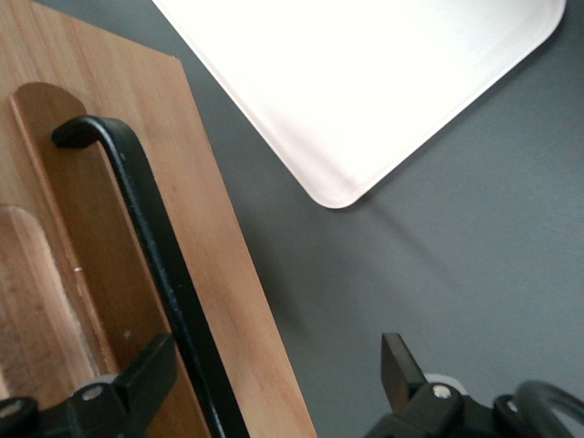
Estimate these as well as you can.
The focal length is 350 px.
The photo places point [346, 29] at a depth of 34.2 centimetres.
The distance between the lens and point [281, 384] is 22.8 centimetres.
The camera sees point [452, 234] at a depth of 34.1 centimetres.
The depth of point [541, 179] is 30.6 centimetres.
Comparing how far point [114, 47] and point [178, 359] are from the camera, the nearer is point [178, 359].
